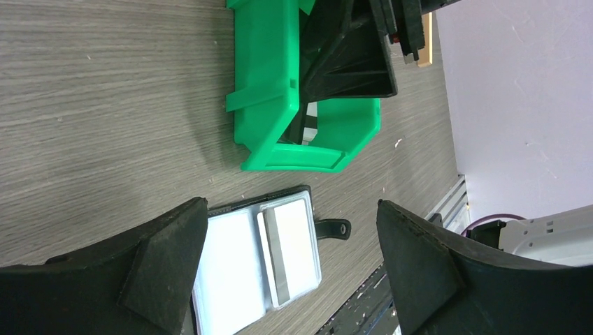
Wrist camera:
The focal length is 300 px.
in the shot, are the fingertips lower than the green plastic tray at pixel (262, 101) yes
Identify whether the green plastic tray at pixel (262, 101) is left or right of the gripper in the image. left
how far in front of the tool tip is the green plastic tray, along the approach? about 95 millimetres
